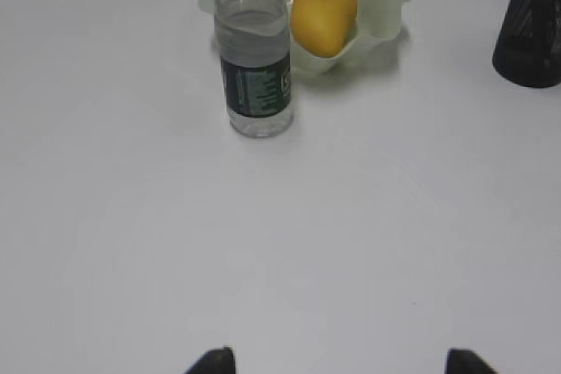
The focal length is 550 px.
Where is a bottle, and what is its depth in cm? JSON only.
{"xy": [251, 20], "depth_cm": 41.2}
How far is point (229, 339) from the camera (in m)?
0.373
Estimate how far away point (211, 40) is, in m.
0.595
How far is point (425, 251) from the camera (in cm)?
42.5
